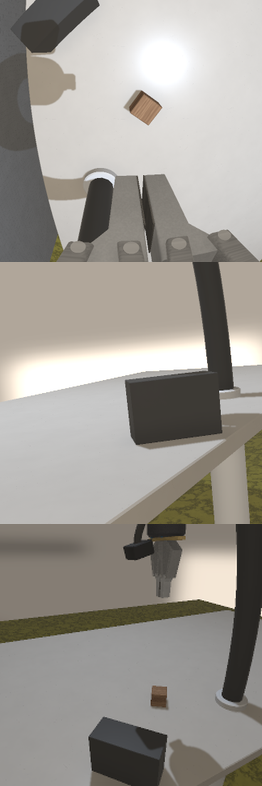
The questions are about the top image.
TCP approach offset of the box at (55, 13): 23 cm
the cube at (144, 107) depth: 37 cm
L/R of the cube at (144, 107) w.r.t. gripper: right
